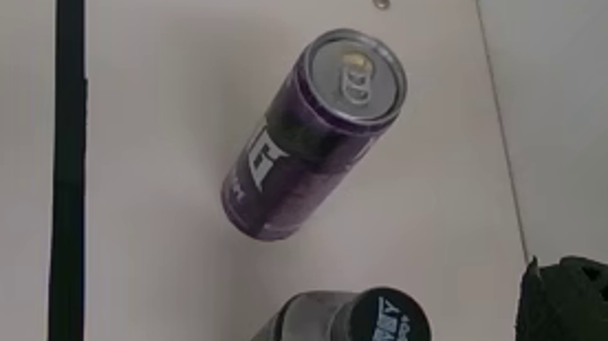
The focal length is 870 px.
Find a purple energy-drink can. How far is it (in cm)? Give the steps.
Location: (338, 100)
Edge pixels: (271, 101), (349, 169)
Size in the image = sqrt((349 - 271)**2 + (169 - 101)**2) = 103 px
Real size ~ 5.3 cm
Distance = focal length * real size / size in the image = 870 * 5.3 / 103 = 44.8 cm
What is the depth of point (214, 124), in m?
0.566
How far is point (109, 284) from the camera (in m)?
0.502
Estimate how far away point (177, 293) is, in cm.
51.4
